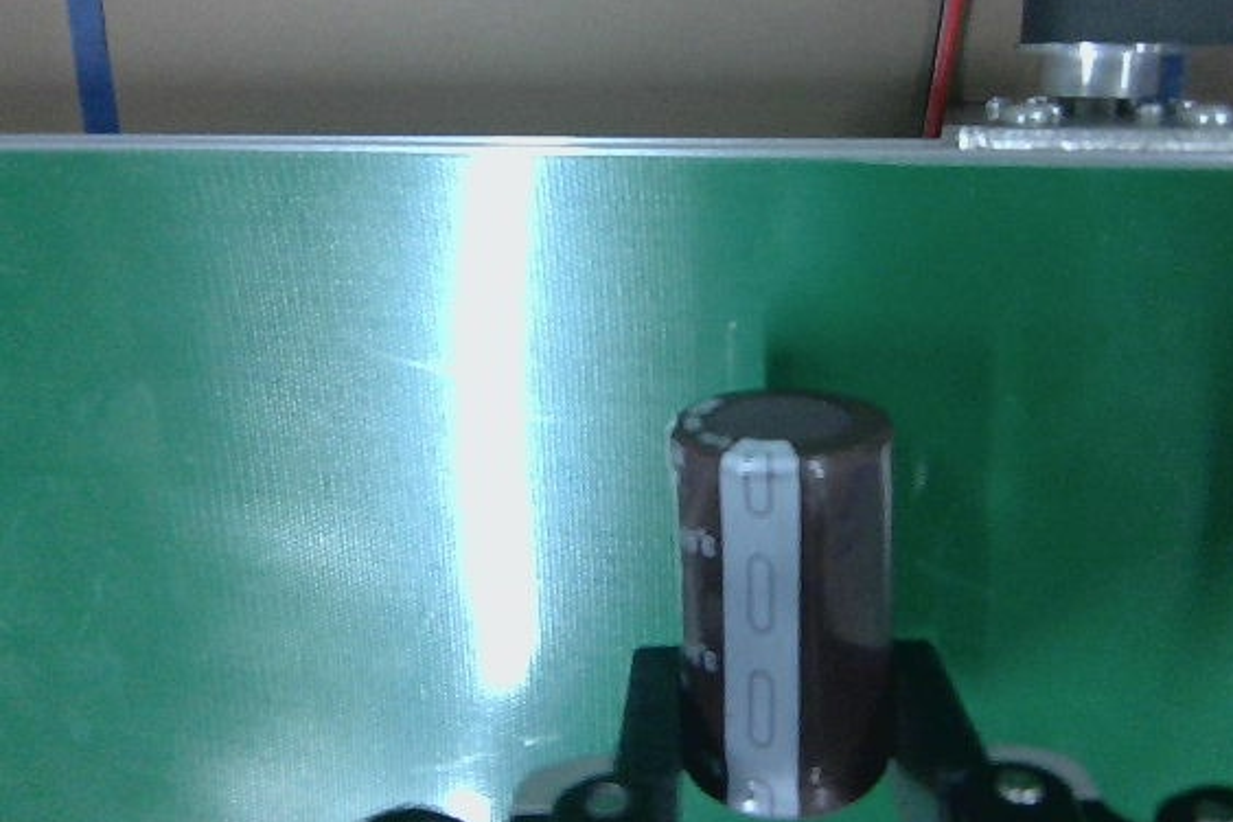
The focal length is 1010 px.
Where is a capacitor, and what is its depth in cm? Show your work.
Location: (780, 472)
Opposite edges: (684, 606), (890, 606)
Apparent size = 890 − 684 = 206 px
Physical size ≈ 2.9 cm
Distance = focal length × physical size ÷ apparent size = 1010 × 2.9 ÷ 206 = 14.2 cm
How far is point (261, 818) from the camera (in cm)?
20.6
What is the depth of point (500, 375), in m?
0.172
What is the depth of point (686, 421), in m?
0.141
